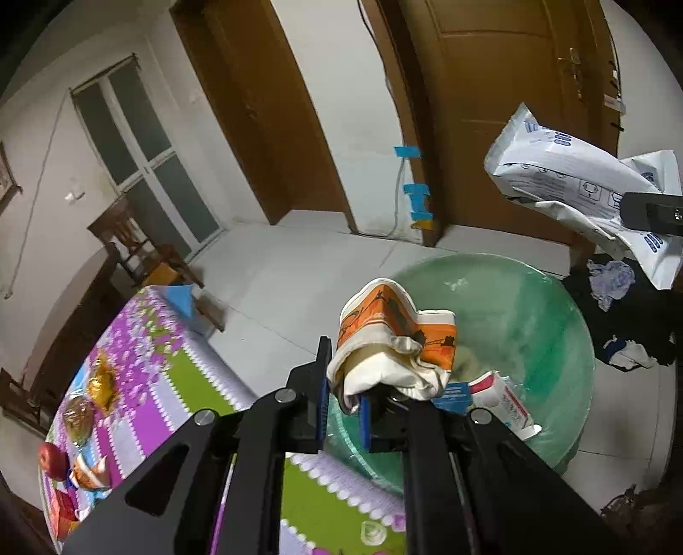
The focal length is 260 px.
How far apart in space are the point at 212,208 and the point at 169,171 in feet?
2.008

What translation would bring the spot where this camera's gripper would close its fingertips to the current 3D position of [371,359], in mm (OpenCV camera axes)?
(9, -10, -49)

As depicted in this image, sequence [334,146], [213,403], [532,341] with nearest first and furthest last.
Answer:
1. [213,403]
2. [532,341]
3. [334,146]

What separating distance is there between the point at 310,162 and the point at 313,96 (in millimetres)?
672

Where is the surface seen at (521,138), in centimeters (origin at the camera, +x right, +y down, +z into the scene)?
(11.0, -9.0, 11.7)

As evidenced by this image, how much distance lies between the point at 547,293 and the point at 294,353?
1113 millimetres

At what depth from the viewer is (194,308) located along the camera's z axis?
1.981ft

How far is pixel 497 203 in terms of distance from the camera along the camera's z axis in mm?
1214

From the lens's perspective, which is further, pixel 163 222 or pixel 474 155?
pixel 163 222

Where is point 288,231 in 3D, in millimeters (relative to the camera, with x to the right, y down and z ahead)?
(-441, -407, 2014)

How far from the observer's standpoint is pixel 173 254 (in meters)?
1.631

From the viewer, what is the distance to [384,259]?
1.454m

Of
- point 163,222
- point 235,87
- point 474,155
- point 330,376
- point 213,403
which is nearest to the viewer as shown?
point 330,376

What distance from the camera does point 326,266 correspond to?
1567 millimetres

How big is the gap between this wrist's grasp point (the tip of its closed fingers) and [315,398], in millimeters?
51

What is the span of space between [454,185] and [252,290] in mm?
1379

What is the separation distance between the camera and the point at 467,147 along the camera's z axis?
108.1 centimetres

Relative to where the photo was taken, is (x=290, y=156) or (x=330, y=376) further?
(x=290, y=156)

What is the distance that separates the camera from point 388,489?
135 millimetres

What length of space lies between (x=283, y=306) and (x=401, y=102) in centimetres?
118.8

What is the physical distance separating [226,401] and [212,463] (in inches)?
7.61

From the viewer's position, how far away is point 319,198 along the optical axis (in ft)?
6.477

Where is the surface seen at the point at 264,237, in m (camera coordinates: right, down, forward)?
(-0.664, -0.380, 2.080)

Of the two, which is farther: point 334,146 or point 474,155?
point 334,146

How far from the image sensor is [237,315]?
4.887 ft

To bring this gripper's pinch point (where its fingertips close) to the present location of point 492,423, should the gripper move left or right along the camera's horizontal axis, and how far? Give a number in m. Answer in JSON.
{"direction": "right", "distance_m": 0.044}

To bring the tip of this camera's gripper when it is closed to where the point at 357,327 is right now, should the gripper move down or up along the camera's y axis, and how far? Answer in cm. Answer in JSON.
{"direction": "up", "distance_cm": 1.9}
